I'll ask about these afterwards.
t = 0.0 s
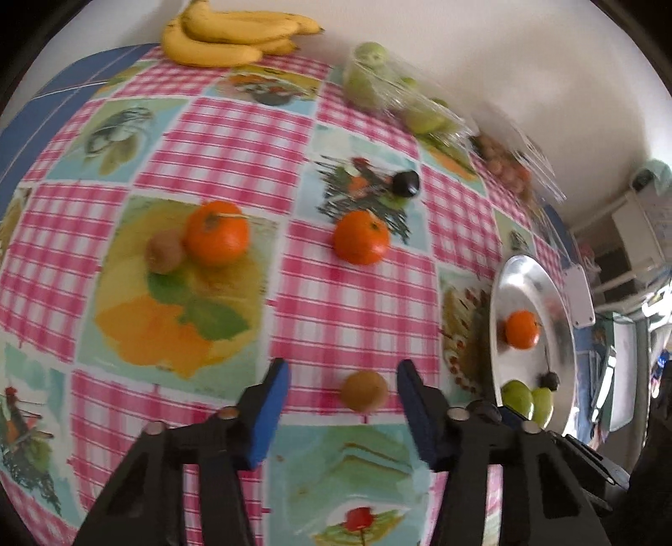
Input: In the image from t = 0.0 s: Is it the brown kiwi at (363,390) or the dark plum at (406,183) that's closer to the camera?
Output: the brown kiwi
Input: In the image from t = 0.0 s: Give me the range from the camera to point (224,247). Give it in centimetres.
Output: 12.2 cm
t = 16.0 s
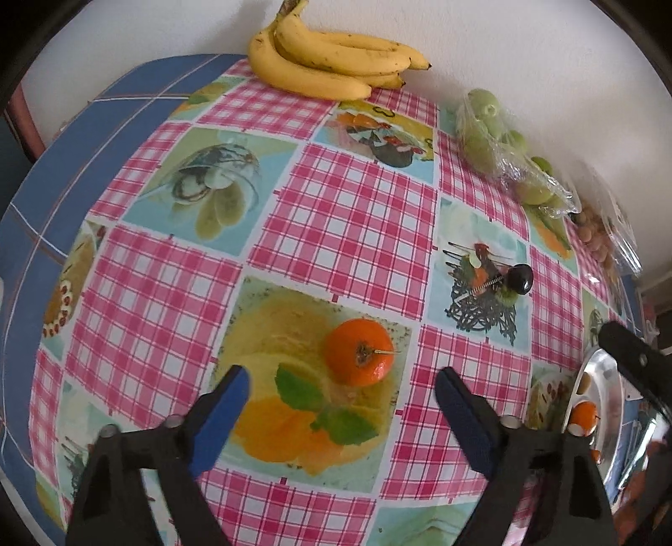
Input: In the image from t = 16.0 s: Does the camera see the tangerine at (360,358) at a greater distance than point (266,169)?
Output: nope
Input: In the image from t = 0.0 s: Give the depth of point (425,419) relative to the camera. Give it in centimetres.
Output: 7.8 cm
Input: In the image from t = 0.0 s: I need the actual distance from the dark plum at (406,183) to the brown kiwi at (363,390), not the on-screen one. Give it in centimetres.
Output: 17.2 cm
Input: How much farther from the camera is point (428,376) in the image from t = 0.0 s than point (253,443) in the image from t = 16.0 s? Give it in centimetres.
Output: 4.8 cm
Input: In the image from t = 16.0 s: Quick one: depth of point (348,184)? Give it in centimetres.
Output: 19.3 cm
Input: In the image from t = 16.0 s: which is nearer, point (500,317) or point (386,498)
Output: point (386,498)
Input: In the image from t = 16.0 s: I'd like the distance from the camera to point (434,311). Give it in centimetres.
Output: 17.7 cm
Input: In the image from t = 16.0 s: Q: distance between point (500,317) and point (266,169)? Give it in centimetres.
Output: 22.9 cm
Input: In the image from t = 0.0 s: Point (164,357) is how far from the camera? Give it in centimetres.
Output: 11.4 cm
